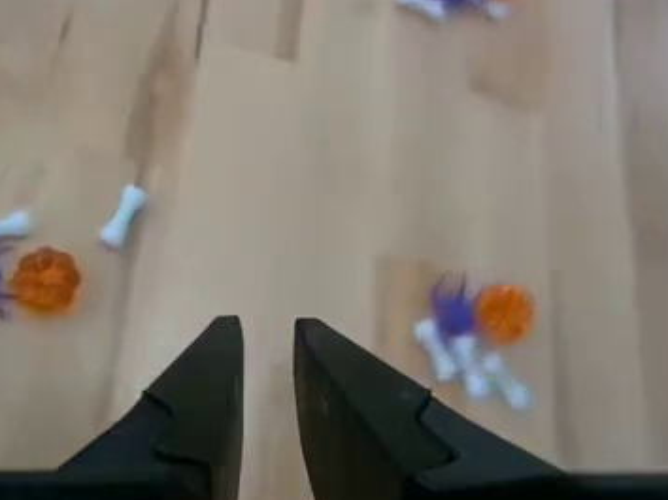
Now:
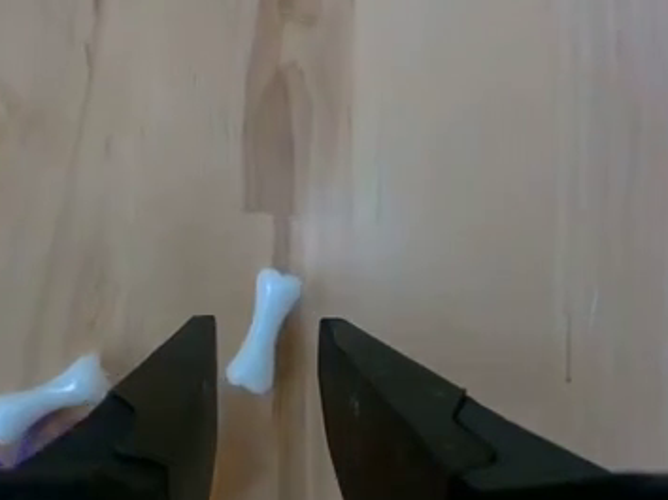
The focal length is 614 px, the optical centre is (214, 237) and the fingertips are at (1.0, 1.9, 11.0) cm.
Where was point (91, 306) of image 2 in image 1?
[29, 187]
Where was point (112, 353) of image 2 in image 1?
[36, 213]
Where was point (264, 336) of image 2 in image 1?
[124, 218]
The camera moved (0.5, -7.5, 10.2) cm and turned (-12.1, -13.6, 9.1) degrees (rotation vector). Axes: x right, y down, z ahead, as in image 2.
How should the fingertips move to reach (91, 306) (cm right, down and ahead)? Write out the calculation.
Same point in image 1: (29, 187)
Lens distortion: small
Corrected for the turn = (29, 187) rotated by (12.1, 13.6, -9.1) degrees = (160, 76)
Parallax in y = 76 - 306 = -230 px
Pixels from centre = 76 - 237 = -161 px
Depth = (focal length · move down - pixels from centre · move ahead) / parallax = (614 · (-7.5) - (-161) · 10.2) / (-230) = (-4605 - (-1642.2)) / (-230) = -2962.8 / (-230) = 12.9 cm
Right of the camera = (x - centre x) · depth / focal length = (91 - 214) · 12.9 / 614 = -2.6 cm
Down from the camera = (y - centre y) · depth / focal length = (306 - 237) · 12.9 / 614 = 1.4 cm
Offset = (right, down, depth) - fingertips = (-2.6, 1.4, 12.9) - (1.0, 1.9, 11.0) = (-3.6, -0.5, 1.9) cm
Would closing now pinch that exact spot? no
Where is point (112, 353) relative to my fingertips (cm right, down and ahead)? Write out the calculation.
Same point in image 1: (36, 213)
Lens distortion: small
Corrected for the turn = (36, 213) rotated by (12.1, 13.6, -9.1) degrees = (172, 101)
Parallax in y = 101 - 353 = -252 px
Pixels from centre = 101 - 237 = -136 px
Depth = (focal length · move down - pixels from centre · move ahead) / parallax = (614 · (-7.5) - (-136) · 10.2) / (-252) = (-4605 - (-1387.2)) / (-252) = -3217.8 / (-252) = 12.8 cm
Right of the camera = (x - centre x) · depth / focal length = (112 - 214) · 12.8 / 614 = -2.1 cm
Down from the camera = (y - centre y) · depth / focal length = (353 - 237) · 12.8 / 614 = 2.4 cm
Offset = (right, down, depth) - fingertips = (-2.1, 2.4, 12.8) - (1.0, 1.9, 11.0) = (-3.1, 0.5, 1.8) cm
Would closing now pinch that exact spot? maybe
